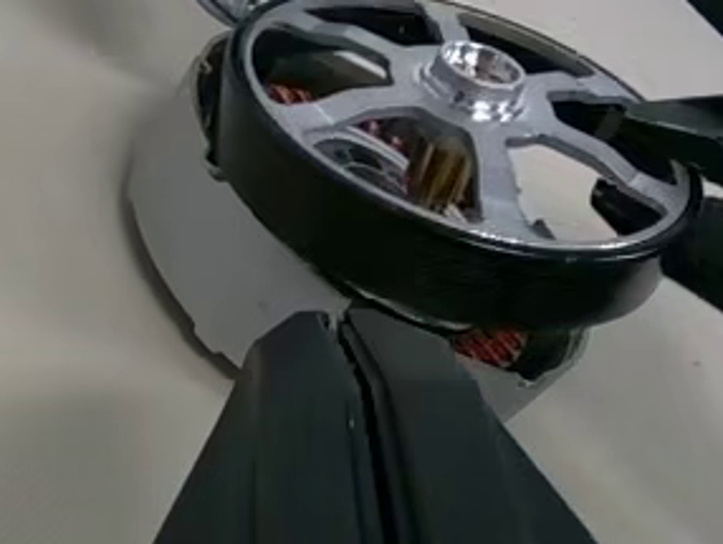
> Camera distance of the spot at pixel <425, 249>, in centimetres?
14.5 centimetres.
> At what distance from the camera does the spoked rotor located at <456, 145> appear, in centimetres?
16.3 centimetres.
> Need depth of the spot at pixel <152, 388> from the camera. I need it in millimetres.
162 millimetres.
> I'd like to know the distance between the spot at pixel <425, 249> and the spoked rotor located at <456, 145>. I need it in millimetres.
26 millimetres.
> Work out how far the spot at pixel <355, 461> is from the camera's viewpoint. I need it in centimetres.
7.0 centimetres.
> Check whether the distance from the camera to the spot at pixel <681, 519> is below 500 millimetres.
Yes.
